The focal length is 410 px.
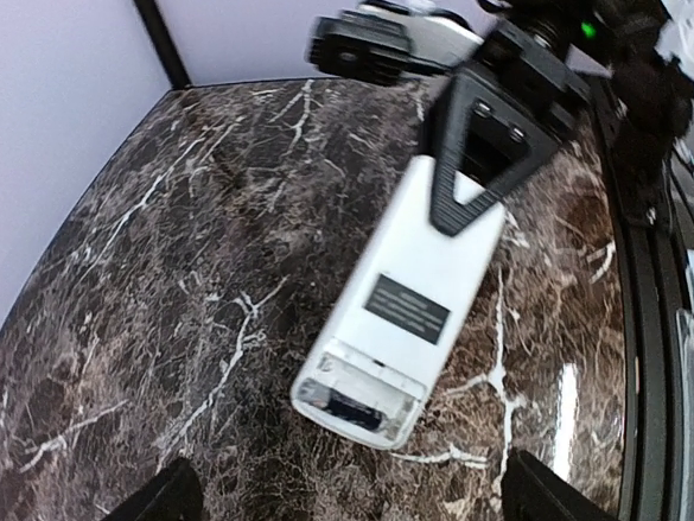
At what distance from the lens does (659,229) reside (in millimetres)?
336

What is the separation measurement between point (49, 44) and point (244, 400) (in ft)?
1.93

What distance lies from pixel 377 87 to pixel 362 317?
47.0 centimetres

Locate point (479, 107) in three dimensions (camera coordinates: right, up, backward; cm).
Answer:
(6.4, 7.4, -18.1)

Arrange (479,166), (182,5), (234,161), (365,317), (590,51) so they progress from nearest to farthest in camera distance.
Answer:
(365,317) → (479,166) → (590,51) → (234,161) → (182,5)

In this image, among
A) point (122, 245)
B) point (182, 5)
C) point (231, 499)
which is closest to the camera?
point (231, 499)

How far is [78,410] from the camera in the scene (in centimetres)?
32.8

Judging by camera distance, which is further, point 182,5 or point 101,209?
point 182,5

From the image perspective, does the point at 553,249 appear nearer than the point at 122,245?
Yes

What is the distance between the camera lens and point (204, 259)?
412 millimetres

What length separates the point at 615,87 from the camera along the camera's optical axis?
0.33m

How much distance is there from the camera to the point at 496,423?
0.27 metres

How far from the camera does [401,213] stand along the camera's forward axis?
0.18 m

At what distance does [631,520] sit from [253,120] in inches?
24.54

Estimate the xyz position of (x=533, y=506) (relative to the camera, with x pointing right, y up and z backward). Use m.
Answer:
(0.042, -0.055, -0.073)

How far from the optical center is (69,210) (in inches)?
21.47

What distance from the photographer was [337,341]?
0.16 meters

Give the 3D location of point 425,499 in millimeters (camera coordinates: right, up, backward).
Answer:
(56, -168, -250)

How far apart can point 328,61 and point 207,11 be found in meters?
0.57

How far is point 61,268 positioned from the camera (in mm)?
449

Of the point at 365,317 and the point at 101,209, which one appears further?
the point at 101,209

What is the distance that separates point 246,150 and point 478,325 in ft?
1.20

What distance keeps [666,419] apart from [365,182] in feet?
1.22
